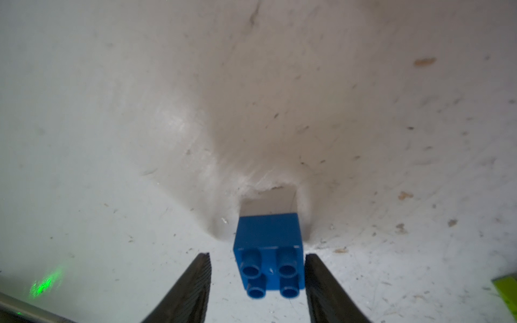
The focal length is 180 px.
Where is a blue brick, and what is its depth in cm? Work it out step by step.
Position in the image: (268, 248)
Endpoints: (235, 259), (303, 254)
Apparent span = sqrt((303 - 235)^2 + (259 - 254)^2) = 68 px
Physical span ≈ 3.0 cm
Distance = focal length * physical span / apparent span = 180 * 3.0 / 68 = 7.9 cm
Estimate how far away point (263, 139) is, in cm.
7.7
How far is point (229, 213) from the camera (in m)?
0.096
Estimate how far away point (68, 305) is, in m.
0.155
